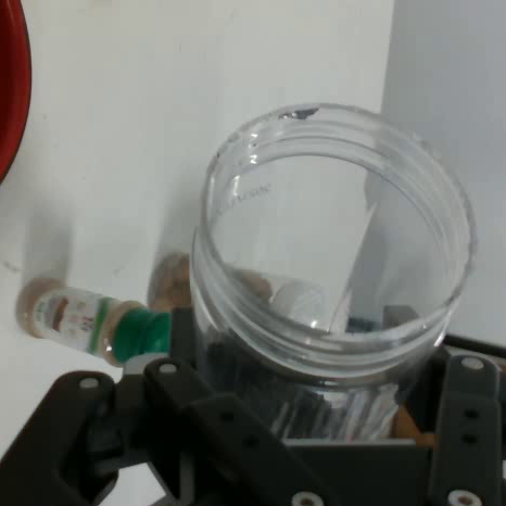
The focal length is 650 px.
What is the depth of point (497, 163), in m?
0.917
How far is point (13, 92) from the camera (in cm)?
29.8
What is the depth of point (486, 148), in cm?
91.6
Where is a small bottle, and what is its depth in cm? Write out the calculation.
Location: (114, 330)
Edge pixels: (84, 350), (102, 296)
Apparent size = √((102 − 84)² + (350 − 296)²) = 57 px
Physical size ≈ 3.2 cm
Depth = focal length × physical size / apparent size = 650 × 3.2 / 57 = 36.5 cm
